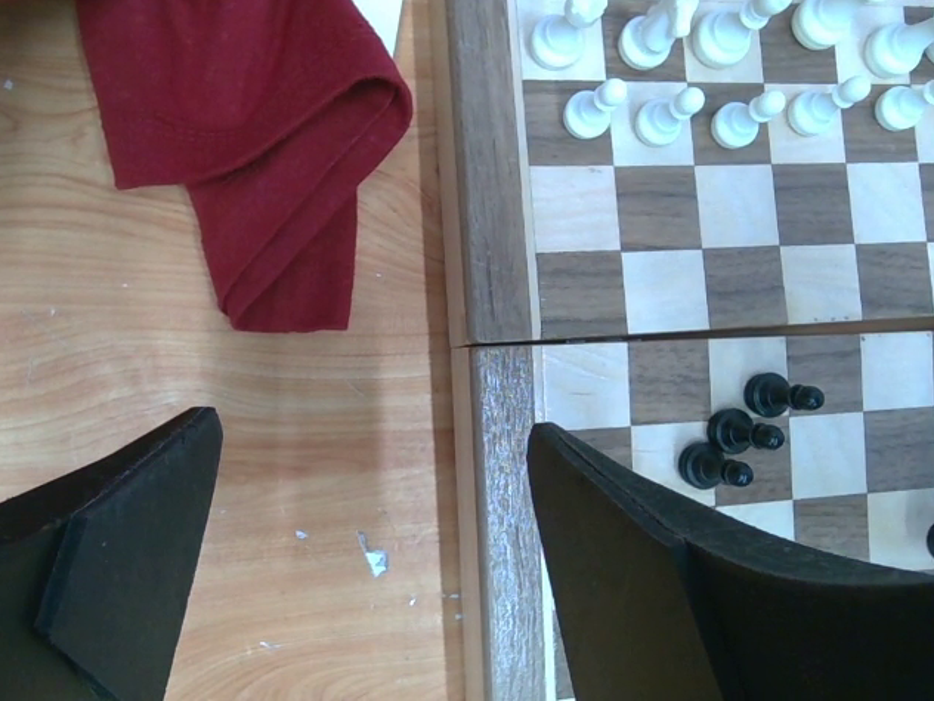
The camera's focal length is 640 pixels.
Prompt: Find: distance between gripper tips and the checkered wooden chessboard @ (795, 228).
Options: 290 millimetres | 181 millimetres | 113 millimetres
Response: 181 millimetres

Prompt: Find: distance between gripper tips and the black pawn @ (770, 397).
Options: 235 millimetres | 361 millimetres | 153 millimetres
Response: 153 millimetres

